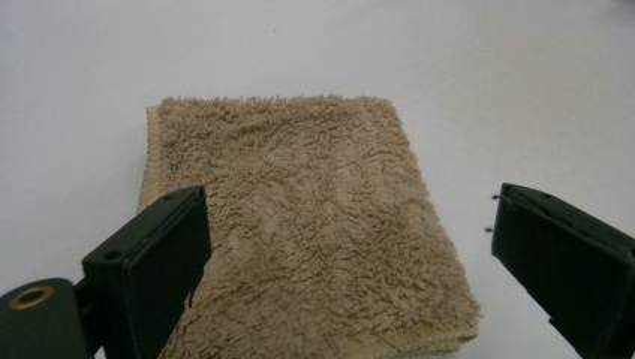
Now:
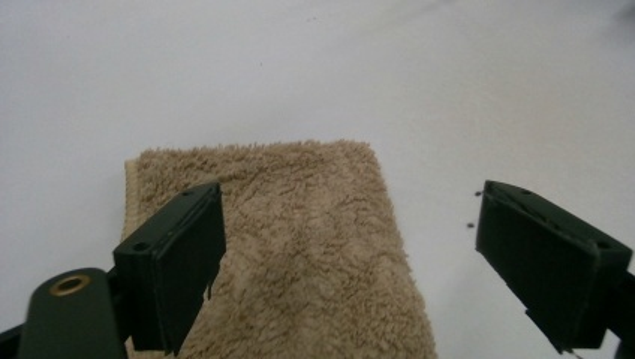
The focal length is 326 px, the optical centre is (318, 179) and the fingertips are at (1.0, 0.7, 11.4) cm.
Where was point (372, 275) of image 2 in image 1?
[403, 220]
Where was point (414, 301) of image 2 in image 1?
[445, 245]
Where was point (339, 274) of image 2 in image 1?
[369, 219]
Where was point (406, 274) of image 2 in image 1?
[435, 221]
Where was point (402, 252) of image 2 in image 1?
[429, 202]
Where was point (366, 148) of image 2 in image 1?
[388, 104]
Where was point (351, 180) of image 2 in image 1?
[375, 134]
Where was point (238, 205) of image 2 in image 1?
[262, 155]
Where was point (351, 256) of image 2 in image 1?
[379, 203]
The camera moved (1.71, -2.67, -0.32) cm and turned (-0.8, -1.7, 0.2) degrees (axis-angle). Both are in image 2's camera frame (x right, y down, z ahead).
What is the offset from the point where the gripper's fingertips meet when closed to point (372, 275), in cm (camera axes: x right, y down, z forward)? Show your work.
Same point in image 1: (403, 220)
Lens distortion: small
With the camera's turn undone = (403, 220) rotated by (0.8, 1.7, -0.2) degrees = (413, 215)
Shift in y = 215 − 275 = -60 px
Pixels from centre = 215 − 179 = 36 px
Depth = (focal length × move down − pixels from centre × move ahead) ÷ shift = (326 × (-2.67) − 36 × (-0.32)) ÷ (-60) = (-870.42 − (-11.52)) ÷ (-60) = -858.9 ÷ (-60) = 14.3 cm
Right of the camera = (x − centre x) × depth ÷ focal length = (372 − 318) × 14.3 ÷ 326 = 2.4 cm
Down from the camera = (y − centre y) × depth ÷ focal length = (275 − 179) × 14.3 ÷ 326 = 4.2 cm
From the fingertips = (right, down, depth) − fingertips = (2.4, 4.2, 14.3) − (1.0, 0.7, 11.4) = (1.4, 3.5, 2.9) cm
If I closed now, would that point be between the fingertips? no
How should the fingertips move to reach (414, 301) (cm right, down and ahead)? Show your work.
Same point in image 1: (445, 245)
Lens distortion: small
With the camera's turn undone = (445, 245) rotated by (0.8, 1.7, -0.2) degrees = (456, 241)
Shift in y = 241 − 301 = -60 px
Pixels from centre = 241 − 179 = 62 px
Depth = (focal length × move down − pixels from centre × move ahead) ÷ shift = (326 × (-2.67) − 62 × (-0.32)) ÷ (-60) = (-870.42 − (-19.84)) ÷ (-60) = -850.58 ÷ (-60) = 14.2 cm
Right of the camera = (x − centre x) × depth ÷ focal length = (414 − 318) × 14.2 ÷ 326 = 4.2 cm
Down from the camera = (y − centre y) × depth ÷ focal length = (301 − 179) × 14.2 ÷ 326 = 5.3 cm
From the fingertips = (right, down, depth) − fingertips = (4.2, 5.3, 14.2) − (1.0, 0.7, 11.4) = (3.2, 4.6, 2.8) cm
If I closed now, would that point be between the fingertips? no
